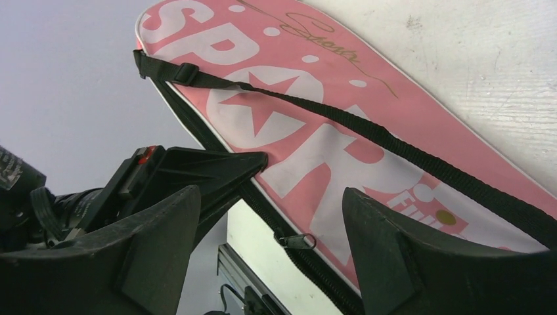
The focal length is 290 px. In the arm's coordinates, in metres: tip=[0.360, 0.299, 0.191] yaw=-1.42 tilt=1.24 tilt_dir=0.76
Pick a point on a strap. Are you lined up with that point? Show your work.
Strap: pixel (368, 131)
Going straight down, the gripper lands at: (396, 183)
Offset right in the picture ≈ -0.030 m
Offset up in the picture ≈ 0.040 m
Picture right, in the arm's axes = (cos(yaw), sin(yaw)) = (cos(-1.42), sin(-1.42)) = (0.150, -0.989)
Picture up, in the arm's axes = (-sin(yaw), cos(yaw)) = (0.989, 0.150)
Move = offset right * picture right + offset up * picture up = -0.030 * (0.150, -0.989) + 0.040 * (0.989, 0.150) = (0.035, 0.036) m
New position = tip + move = (0.360, 0.299) + (0.035, 0.036) = (0.395, 0.335) m
Length of the move = sqrt(0.035^2 + 0.036^2) = 0.050 m
Lined up (within 0.02 m)? 0.050 >= 0.02, so no
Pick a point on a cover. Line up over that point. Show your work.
Cover: pixel (341, 164)
Going straight down, the gripper lands at: (396, 183)
Offset right in the picture ≈ -0.031 m
Offset up in the picture ≈ 0.014 m
Picture right, in the arm's axes = (cos(yaw), sin(yaw)) = (cos(-1.42), sin(-1.42)) = (0.150, -0.989)
Picture up, in the arm's axes = (-sin(yaw), cos(yaw)) = (0.989, 0.150)
Move = offset right * picture right + offset up * picture up = -0.031 * (0.150, -0.989) + 0.014 * (0.989, 0.150) = (0.009, 0.033) m
New position = tip + move = (0.360, 0.299) + (0.009, 0.033) = (0.369, 0.332) m
Length of the move = sqrt(0.009^2 + 0.033^2) = 0.034 m
Already lined up (within 0.02 m)? 0.034 >= 0.02, so no
